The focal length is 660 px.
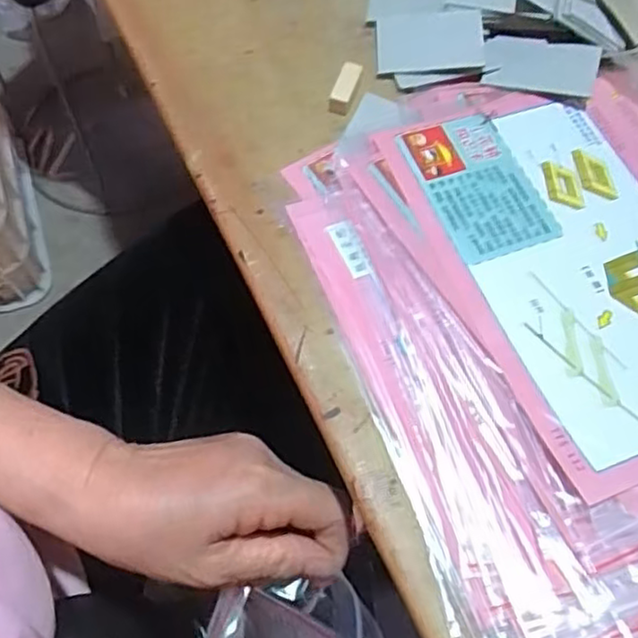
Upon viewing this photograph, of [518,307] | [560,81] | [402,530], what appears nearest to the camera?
[402,530]

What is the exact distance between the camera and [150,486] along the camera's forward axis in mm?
296

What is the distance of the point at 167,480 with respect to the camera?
29.8cm

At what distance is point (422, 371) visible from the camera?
0.302 metres

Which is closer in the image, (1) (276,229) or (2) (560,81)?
(1) (276,229)

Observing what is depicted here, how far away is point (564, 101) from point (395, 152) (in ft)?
0.339

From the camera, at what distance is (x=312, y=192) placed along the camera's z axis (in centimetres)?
34.6

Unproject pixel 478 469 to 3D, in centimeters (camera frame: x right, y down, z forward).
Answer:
(6.8, 6.4, 28.1)

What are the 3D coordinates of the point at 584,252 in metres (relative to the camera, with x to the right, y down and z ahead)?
(0.131, -0.033, 0.328)

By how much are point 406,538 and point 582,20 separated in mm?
303

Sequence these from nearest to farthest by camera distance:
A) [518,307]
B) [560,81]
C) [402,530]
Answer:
[402,530] → [518,307] → [560,81]

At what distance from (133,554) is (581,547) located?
187 mm

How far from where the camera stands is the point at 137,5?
402mm

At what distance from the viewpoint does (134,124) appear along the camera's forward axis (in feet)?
4.112

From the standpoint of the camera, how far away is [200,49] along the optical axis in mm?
389

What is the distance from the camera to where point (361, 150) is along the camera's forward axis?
0.354 meters

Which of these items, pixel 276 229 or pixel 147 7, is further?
pixel 147 7

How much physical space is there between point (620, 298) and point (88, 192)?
1117 millimetres

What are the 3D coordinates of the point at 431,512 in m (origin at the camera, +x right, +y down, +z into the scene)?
(0.047, 0.080, 0.276)

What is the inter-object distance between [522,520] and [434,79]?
246mm

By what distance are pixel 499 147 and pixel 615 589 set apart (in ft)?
0.727

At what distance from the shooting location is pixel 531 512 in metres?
0.269
